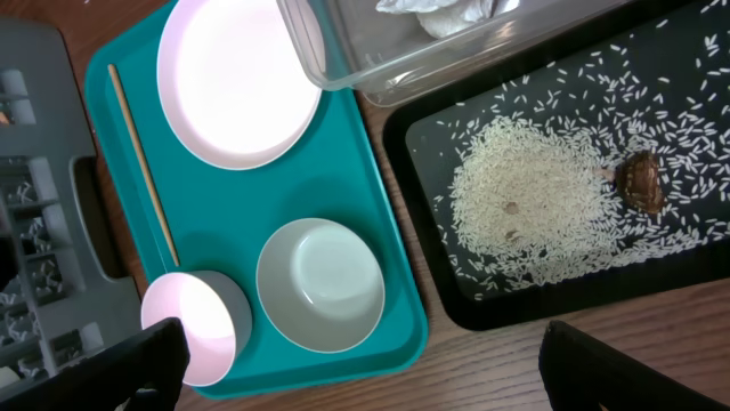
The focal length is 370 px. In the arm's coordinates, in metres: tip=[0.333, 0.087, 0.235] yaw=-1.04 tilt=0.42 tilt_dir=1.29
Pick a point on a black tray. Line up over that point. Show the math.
Black tray: pixel (692, 267)
Going straight down, the gripper lands at: (444, 209)
Offset right in the picture ≈ 0.179 m
Offset up in the picture ≈ -0.032 m
Picture right, in the arm's axes = (cos(yaw), sin(yaw)) = (cos(-1.04), sin(-1.04)) = (0.506, -0.862)
Picture up, in the arm's axes = (-sin(yaw), cos(yaw)) = (0.862, 0.506)
Move = offset right * picture right + offset up * picture up = 0.179 * (0.506, -0.862) + (-0.032) * (0.862, 0.506) = (0.063, -0.170) m
New position = tip + move = (0.333, 0.087) + (0.063, -0.170) = (0.396, -0.083) m
Length of the move = sqrt(0.063^2 + (-0.170)^2) = 0.181 m
Lined up to begin with (within 0.02 m)? 0.181 >= 0.02, so no
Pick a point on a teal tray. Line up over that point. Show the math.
Teal tray: pixel (226, 207)
Going straight down, the gripper lands at: (444, 209)
Offset right in the picture ≈ -0.228 m
Offset up in the picture ≈ -0.009 m
Picture right, in the arm's axes = (cos(yaw), sin(yaw)) = (cos(-1.04), sin(-1.04)) = (0.506, -0.862)
Picture up, in the arm's axes = (-sin(yaw), cos(yaw)) = (0.862, 0.506)
Move = offset right * picture right + offset up * picture up = -0.228 * (0.506, -0.862) + (-0.009) * (0.862, 0.506) = (-0.123, 0.192) m
New position = tip + move = (0.333, 0.087) + (-0.123, 0.192) = (0.210, 0.279) m
Length of the move = sqrt((-0.123)^2 + 0.192^2) = 0.228 m
Lined up to begin with (within 0.02 m)? 0.228 >= 0.02, so no
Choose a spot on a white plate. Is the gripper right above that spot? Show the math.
White plate: pixel (240, 96)
Going straight down, the gripper lands at: (444, 209)
Offset right in the picture ≈ -0.202 m
Offset up in the picture ≈ 0.105 m
Picture right, in the arm's axes = (cos(yaw), sin(yaw)) = (cos(-1.04), sin(-1.04)) = (0.506, -0.862)
Picture up, in the arm's axes = (-sin(yaw), cos(yaw)) = (0.862, 0.506)
Move = offset right * picture right + offset up * picture up = -0.202 * (0.506, -0.862) + 0.105 * (0.862, 0.506) = (-0.012, 0.227) m
New position = tip + move = (0.333, 0.087) + (-0.012, 0.227) = (0.321, 0.314) m
Length of the move = sqrt((-0.012)^2 + 0.227^2) = 0.227 m
Lined up (within 0.02 m)? 0.227 >= 0.02, so no
